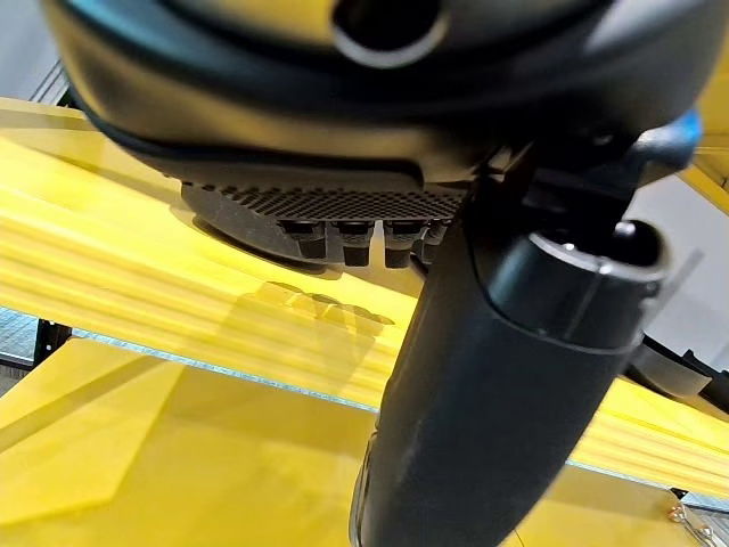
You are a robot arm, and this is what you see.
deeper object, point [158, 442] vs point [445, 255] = point [158, 442]
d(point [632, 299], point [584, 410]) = 23 mm
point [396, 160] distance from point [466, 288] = 26 mm
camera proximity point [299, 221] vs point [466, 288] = point [466, 288]
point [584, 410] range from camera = 64 mm
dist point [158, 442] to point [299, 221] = 495 mm
